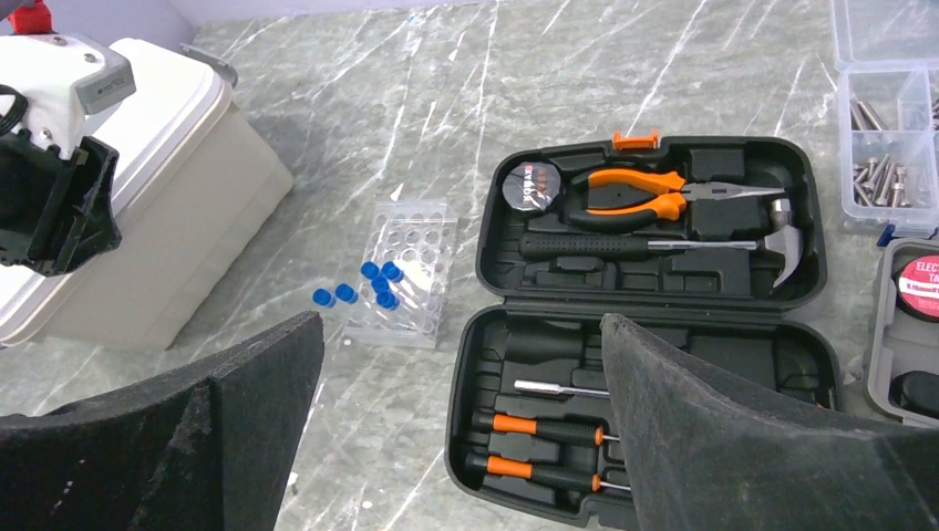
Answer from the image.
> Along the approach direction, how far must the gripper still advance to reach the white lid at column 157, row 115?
About 30 centimetres, forward only.
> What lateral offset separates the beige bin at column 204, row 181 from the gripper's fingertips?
Maybe 26 centimetres left.
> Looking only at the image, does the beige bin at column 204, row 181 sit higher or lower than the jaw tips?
In the image, the beige bin at column 204, row 181 appears higher than the jaw tips.
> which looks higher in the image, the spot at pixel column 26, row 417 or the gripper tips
The gripper tips are higher in the image.
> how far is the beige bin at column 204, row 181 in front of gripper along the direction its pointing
Estimated 28 centimetres.
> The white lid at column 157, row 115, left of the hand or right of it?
Should be left.
